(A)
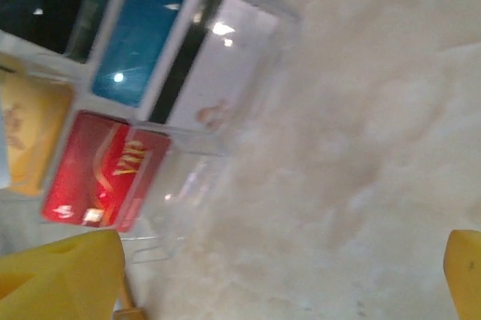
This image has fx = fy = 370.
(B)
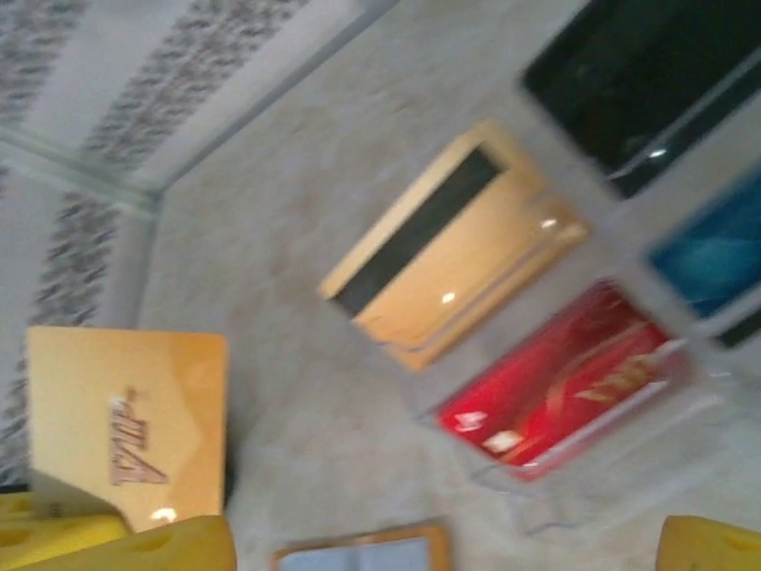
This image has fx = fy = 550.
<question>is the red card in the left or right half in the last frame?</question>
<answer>right</answer>
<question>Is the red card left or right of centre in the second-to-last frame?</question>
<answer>left</answer>
